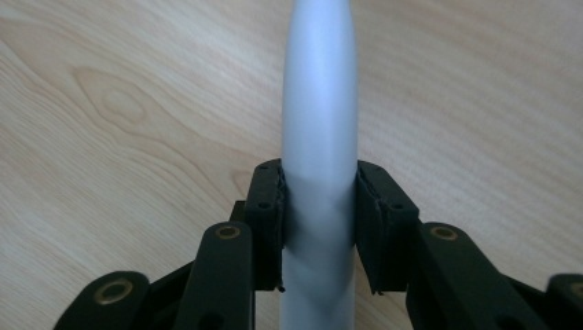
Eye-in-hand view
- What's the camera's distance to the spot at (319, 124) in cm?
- Roughly 8.8 centimetres.
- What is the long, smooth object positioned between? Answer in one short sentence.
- It is between the two jaws of the gripper.
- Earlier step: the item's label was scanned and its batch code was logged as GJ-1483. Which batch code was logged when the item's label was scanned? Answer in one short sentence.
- The logged batch code was GJ-1483.
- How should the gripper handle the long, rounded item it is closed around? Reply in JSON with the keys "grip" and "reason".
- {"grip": "hold it firmly but gently from both sides", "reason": "its smooth, rounded surface could slip or roll"}
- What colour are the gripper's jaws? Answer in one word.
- Black
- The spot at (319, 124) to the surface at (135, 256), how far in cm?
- Roughly 11.4 centimetres.
